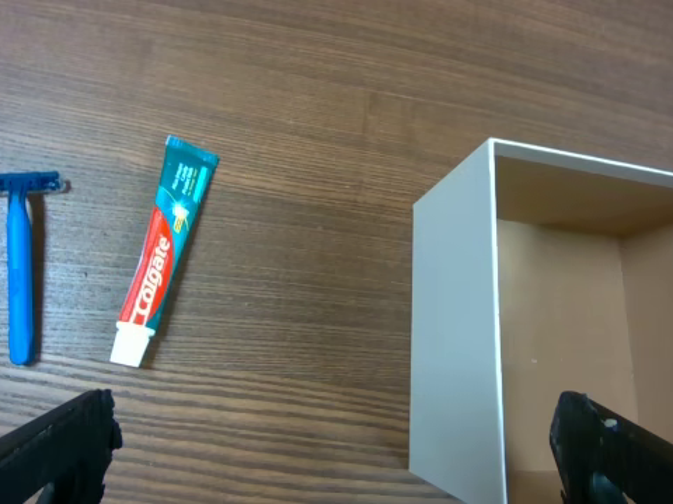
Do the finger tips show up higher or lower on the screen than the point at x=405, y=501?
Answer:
higher
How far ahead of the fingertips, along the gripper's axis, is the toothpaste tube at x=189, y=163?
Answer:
~21.9 cm
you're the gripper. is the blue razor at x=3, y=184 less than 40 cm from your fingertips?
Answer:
yes
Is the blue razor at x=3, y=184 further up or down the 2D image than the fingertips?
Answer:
up
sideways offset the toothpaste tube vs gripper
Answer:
9.4 cm to the left
